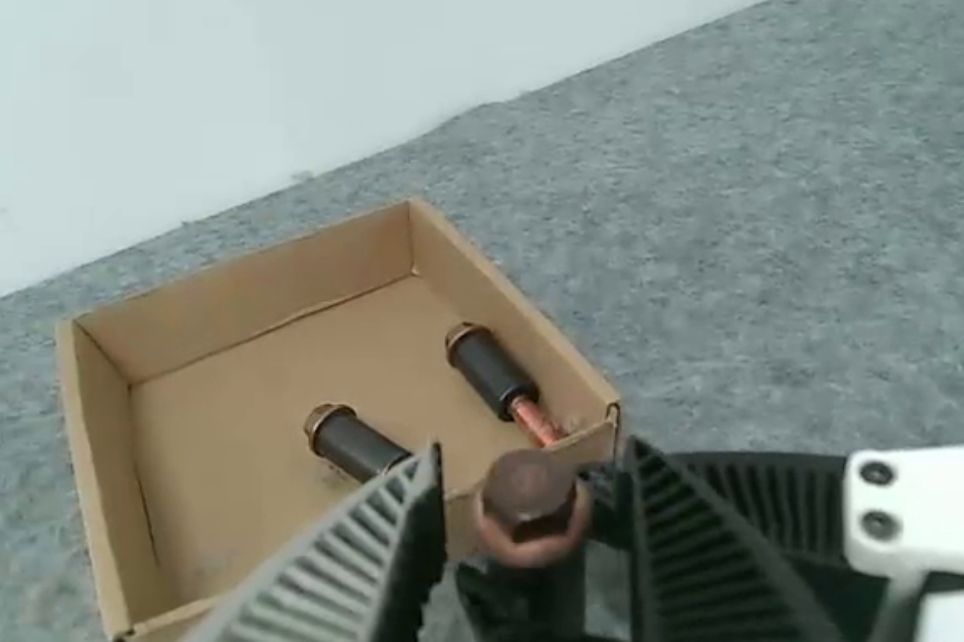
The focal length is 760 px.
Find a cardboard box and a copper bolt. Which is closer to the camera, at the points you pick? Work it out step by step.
Cardboard box: pixel (194, 378), depth ≈ 31.1 cm
Copper bolt: pixel (531, 501), depth ≈ 11.7 cm
Depths: 11.7 < 31.1
Closer: copper bolt
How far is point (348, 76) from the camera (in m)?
0.42
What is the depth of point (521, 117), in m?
0.47
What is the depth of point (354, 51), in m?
0.42
